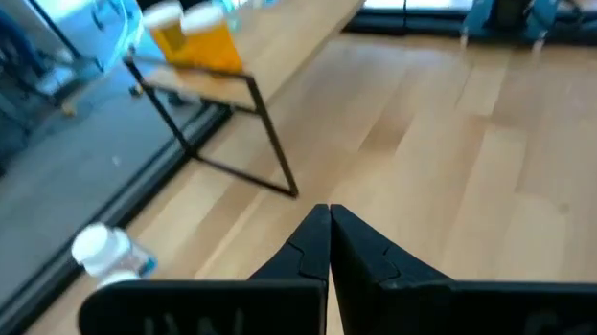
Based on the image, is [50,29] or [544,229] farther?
[50,29]

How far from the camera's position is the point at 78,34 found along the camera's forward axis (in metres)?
3.59

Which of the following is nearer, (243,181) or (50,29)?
(243,181)

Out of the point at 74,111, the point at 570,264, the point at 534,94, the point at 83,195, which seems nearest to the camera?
the point at 570,264

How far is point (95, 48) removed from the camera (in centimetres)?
334.1

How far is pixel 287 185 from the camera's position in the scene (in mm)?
419

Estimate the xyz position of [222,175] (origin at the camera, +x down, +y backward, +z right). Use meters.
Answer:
(0.012, -0.459, -0.112)

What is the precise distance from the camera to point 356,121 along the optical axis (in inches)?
18.50

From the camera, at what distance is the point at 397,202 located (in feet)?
1.20

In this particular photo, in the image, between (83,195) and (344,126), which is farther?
(83,195)

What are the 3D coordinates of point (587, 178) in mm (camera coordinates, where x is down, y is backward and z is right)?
(12, -331, 312)

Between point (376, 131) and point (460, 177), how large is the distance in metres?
0.13

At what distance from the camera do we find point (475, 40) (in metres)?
0.52

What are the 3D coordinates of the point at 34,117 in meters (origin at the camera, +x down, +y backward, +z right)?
(-0.435, -2.655, -2.277)

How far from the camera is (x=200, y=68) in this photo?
0.35m

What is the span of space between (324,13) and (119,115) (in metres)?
2.44

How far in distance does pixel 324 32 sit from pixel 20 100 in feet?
12.11

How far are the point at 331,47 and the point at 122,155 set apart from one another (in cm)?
185.1

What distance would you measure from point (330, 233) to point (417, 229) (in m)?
0.29

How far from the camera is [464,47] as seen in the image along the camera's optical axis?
52.9 centimetres

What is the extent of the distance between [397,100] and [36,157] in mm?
2710

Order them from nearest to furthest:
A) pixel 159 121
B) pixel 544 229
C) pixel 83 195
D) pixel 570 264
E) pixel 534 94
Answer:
pixel 570 264 → pixel 544 229 → pixel 534 94 → pixel 83 195 → pixel 159 121

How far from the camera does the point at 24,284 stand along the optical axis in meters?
1.50
